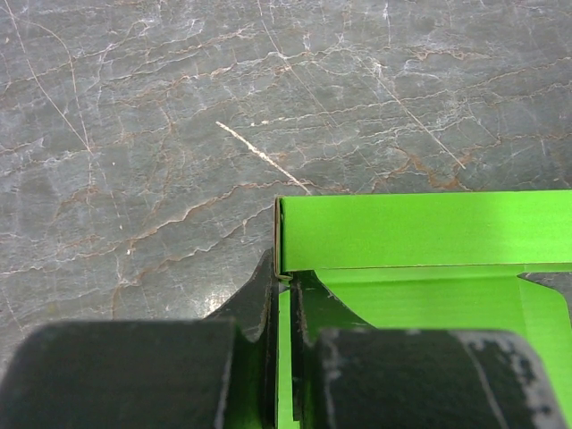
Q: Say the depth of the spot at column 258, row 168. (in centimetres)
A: 19.7 centimetres
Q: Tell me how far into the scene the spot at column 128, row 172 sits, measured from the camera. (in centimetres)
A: 19.6 centimetres
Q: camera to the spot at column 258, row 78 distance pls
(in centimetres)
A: 21.0 centimetres
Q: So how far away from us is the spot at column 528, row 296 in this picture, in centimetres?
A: 17.9 centimetres
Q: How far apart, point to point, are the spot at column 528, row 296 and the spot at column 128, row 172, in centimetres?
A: 22.4 centimetres
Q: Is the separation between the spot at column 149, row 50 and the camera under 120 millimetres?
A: no
